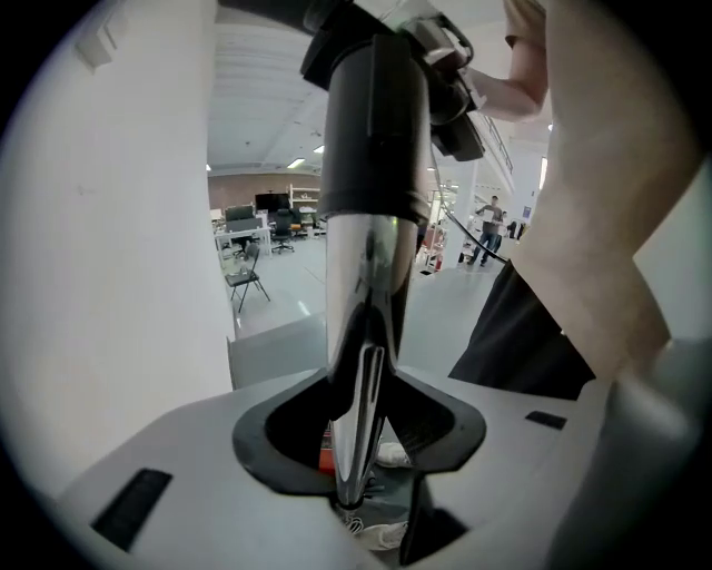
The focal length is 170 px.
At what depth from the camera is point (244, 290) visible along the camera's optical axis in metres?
2.25

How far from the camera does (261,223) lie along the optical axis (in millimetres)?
3149

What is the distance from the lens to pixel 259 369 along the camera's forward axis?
1045 mm

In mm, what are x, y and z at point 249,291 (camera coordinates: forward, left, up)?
(2244, 1583, -74)

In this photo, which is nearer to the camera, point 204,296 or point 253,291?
point 204,296

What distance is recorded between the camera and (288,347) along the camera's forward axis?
4.182 ft

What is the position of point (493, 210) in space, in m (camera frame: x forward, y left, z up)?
(3.351, -3.446, 1.901)

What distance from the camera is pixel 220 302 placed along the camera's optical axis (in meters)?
1.30

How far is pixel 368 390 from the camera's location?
8.0 cm

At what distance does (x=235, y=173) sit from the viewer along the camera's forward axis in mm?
3644

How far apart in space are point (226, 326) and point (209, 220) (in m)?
1.08

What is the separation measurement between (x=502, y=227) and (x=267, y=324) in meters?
5.39

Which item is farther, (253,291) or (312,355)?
(253,291)

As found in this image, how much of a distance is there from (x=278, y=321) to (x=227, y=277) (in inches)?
38.86

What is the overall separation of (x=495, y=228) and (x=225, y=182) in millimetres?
7426

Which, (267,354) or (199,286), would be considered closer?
(199,286)

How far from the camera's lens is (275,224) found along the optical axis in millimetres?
3713
